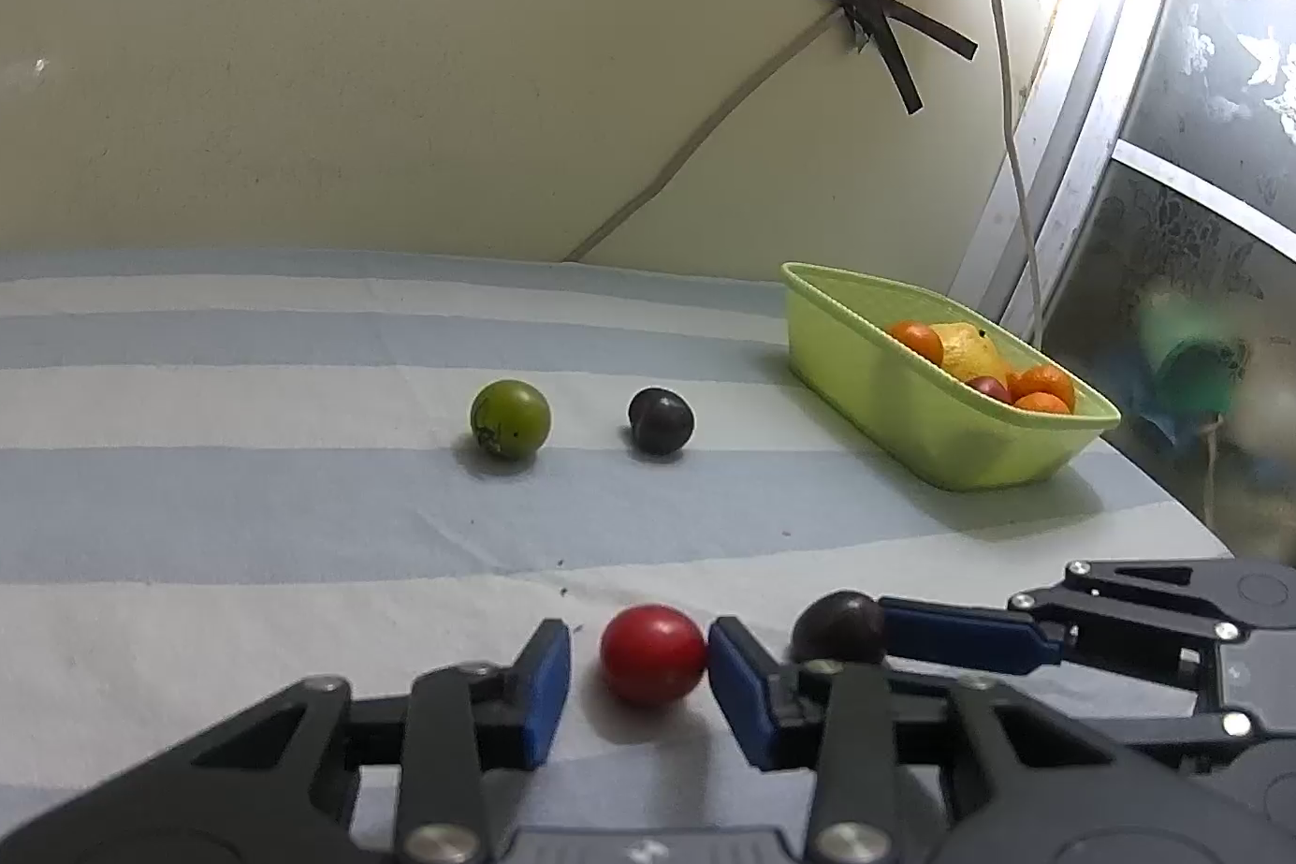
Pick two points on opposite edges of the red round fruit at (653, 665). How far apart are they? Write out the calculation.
True span ≈ 2.5 cm
Opposite edges: (653, 604), (653, 709)
Apparent span = 709 - 604 = 105 px
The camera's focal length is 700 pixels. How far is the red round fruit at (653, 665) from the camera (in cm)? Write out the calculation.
Distance = focal length · true span / apparent span = 700 · 2.5 / 105 = 16.7 cm
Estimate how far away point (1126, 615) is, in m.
0.155
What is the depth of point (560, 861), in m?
0.054
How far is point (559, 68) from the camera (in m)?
0.397
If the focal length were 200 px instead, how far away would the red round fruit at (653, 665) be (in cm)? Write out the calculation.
Distance = focal length · true span / apparent span = 200 · 2.5 / 105 = 4.8 cm
